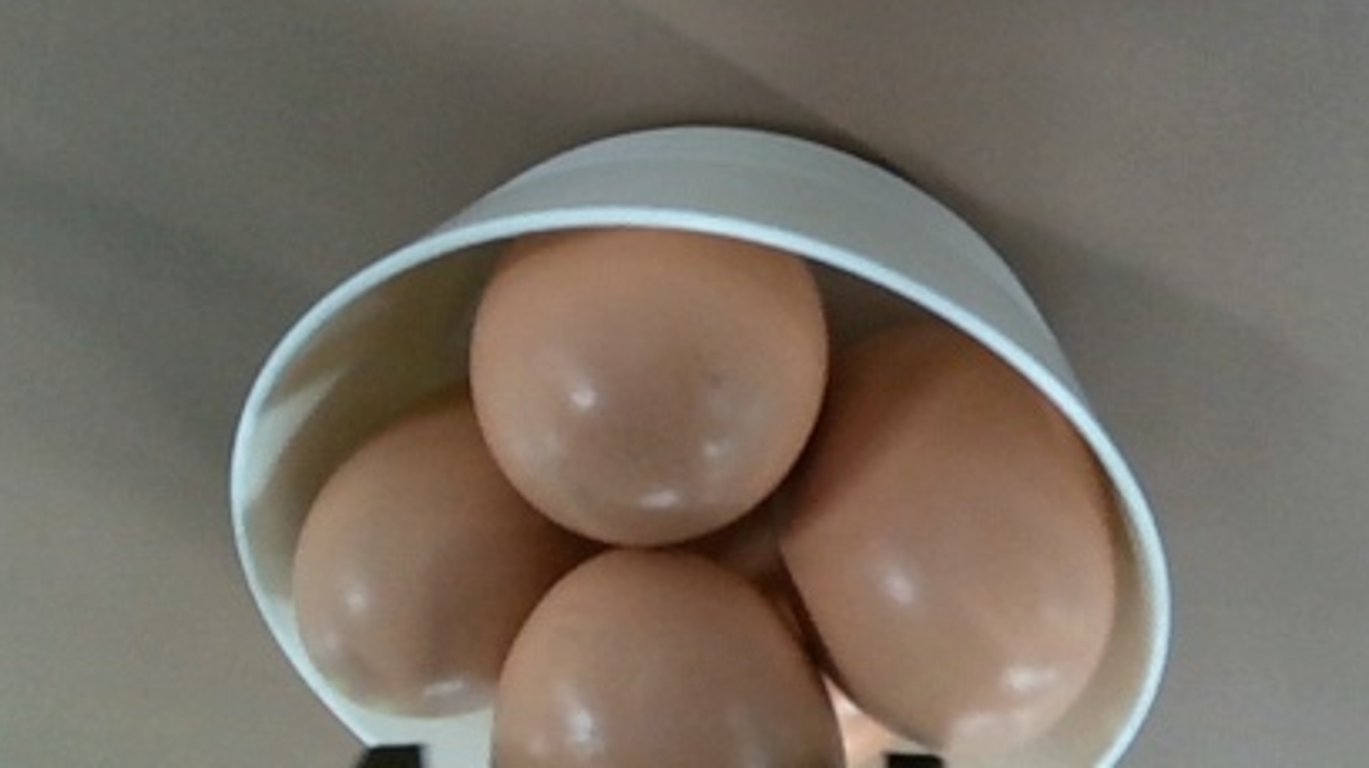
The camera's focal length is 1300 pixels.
[request] width check, the egg seen at column 645, row 357 vs 2 in: is it wider
Answer yes or no.
[reply] no
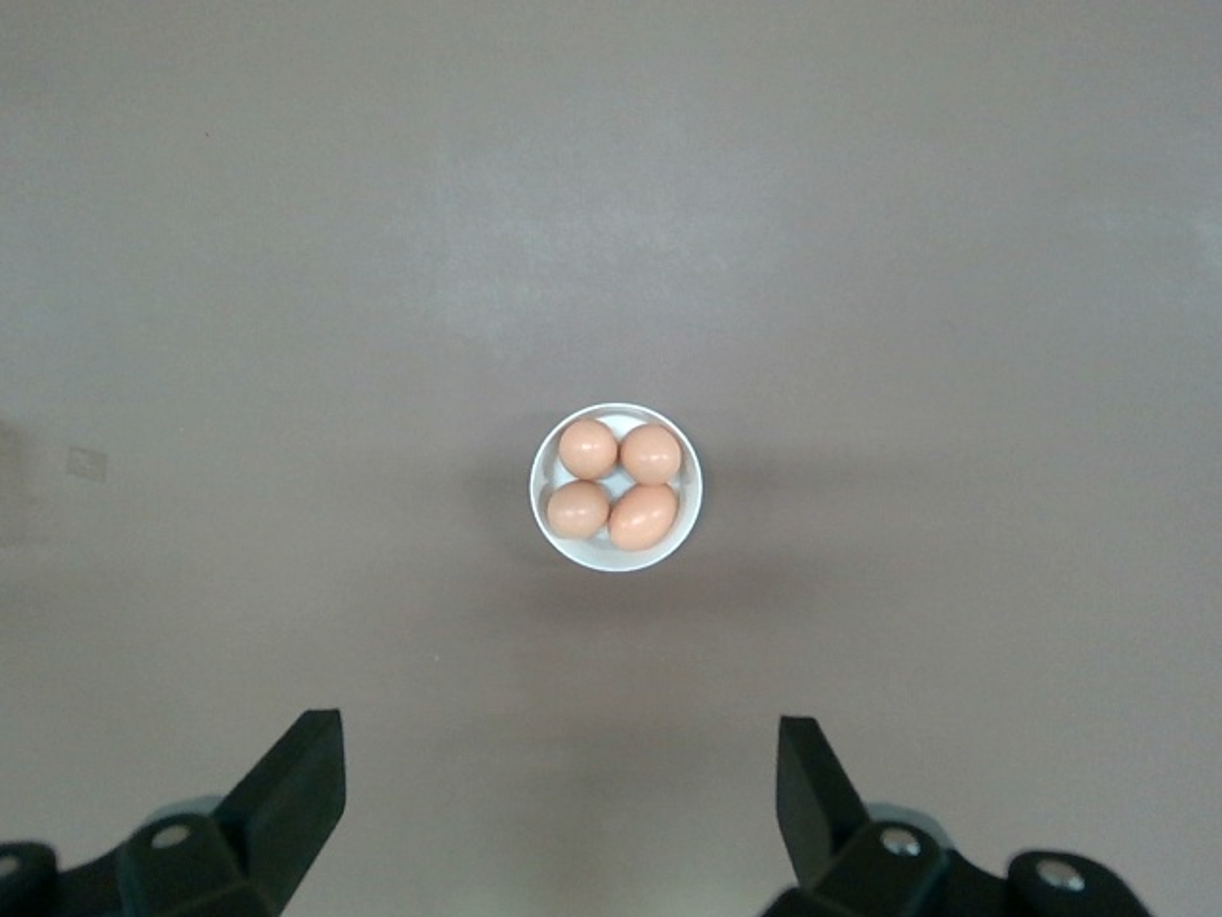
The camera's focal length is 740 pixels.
[request] width check, the bowl vs 9.7 in: is it wider
Answer yes or no.
[reply] no
